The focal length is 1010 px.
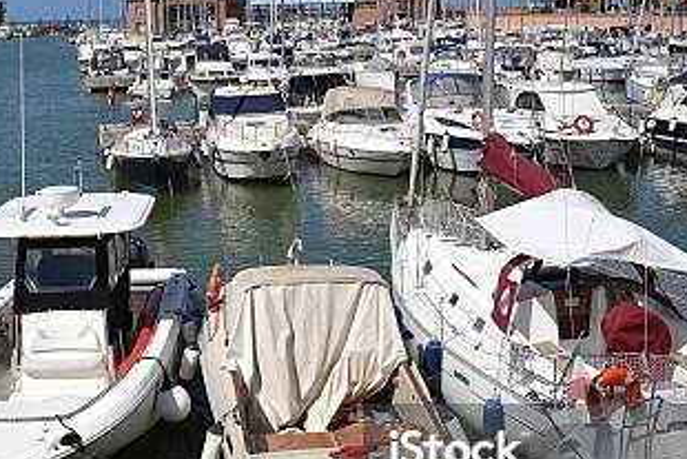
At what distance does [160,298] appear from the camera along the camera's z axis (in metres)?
13.8

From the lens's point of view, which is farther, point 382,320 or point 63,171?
point 63,171

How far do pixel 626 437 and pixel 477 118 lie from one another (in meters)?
22.6

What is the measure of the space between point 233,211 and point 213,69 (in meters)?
29.8

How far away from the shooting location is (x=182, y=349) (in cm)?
1277

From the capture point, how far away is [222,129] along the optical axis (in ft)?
104

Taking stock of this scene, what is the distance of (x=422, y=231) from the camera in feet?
52.1

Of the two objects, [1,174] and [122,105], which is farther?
[122,105]

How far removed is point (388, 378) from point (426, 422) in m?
0.94

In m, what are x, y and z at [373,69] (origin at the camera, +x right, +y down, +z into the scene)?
(1.33, -7.40, 48.42)

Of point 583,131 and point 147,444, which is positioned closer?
point 147,444

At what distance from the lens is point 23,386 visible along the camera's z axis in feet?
37.7

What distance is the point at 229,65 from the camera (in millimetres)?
57713

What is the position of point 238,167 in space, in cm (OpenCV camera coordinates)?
(-320, -187, 3072)

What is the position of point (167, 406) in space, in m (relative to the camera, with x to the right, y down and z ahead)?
(-1.99, 2.01, 11.24)

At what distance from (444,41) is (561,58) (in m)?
20.3

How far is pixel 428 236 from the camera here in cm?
1558

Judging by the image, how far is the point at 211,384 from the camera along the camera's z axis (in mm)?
11544

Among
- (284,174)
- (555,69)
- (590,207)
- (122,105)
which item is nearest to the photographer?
(590,207)

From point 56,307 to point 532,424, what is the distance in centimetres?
558

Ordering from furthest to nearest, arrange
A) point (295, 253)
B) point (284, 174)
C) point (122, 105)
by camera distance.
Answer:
point (122, 105)
point (284, 174)
point (295, 253)

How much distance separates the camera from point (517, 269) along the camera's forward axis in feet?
38.8

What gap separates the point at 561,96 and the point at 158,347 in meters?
23.8
